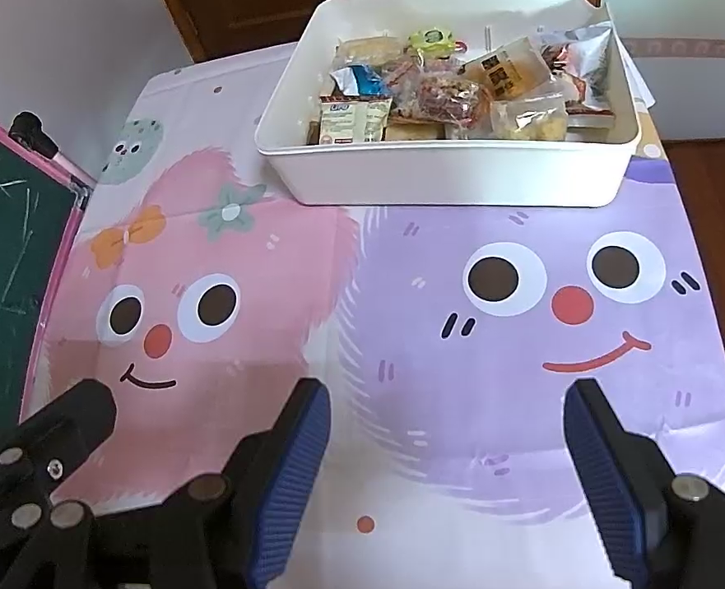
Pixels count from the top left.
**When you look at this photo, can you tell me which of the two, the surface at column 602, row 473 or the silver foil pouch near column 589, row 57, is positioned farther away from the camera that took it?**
The silver foil pouch near column 589, row 57 is deeper.

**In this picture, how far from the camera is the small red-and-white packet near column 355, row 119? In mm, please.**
Close to 421mm.

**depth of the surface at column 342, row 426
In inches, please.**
I'd estimate 14.5in.

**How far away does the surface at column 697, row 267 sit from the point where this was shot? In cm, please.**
Maybe 34.5cm.

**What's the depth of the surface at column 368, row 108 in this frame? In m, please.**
0.418m.

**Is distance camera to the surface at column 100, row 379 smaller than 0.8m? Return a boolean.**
True

